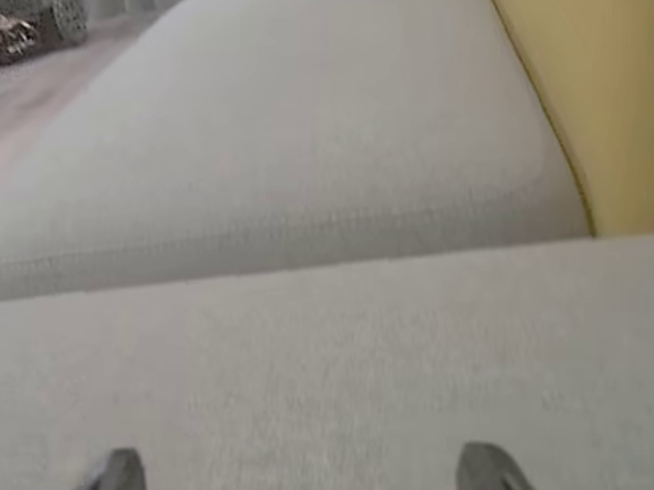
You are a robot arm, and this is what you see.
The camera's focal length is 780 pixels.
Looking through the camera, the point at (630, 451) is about 27 centimeters away.
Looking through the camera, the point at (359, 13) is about 108 centimeters away.
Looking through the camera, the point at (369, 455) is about 28 centimeters away.
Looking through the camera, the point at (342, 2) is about 115 centimeters away.
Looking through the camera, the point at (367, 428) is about 30 centimeters away.
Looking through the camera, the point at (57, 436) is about 32 centimeters away.
